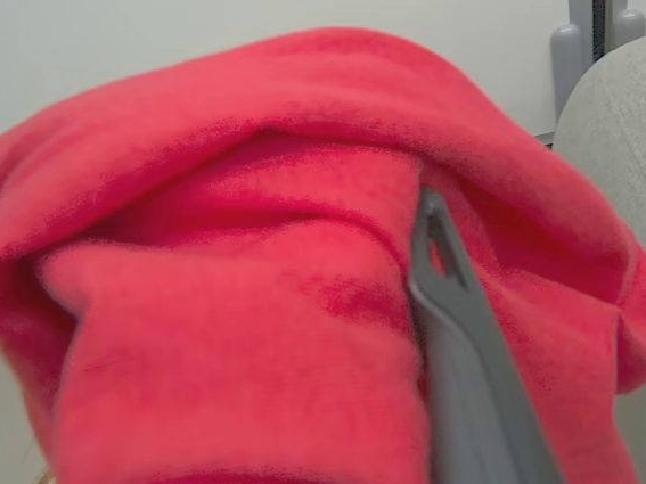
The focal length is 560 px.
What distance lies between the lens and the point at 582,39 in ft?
2.096

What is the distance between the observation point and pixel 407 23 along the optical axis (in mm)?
643

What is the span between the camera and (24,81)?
735 mm

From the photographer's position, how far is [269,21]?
2.147ft

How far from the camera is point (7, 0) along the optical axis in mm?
660

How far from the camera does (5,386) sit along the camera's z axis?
2.773 feet

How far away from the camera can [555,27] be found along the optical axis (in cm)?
63.5

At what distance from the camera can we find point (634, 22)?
617mm
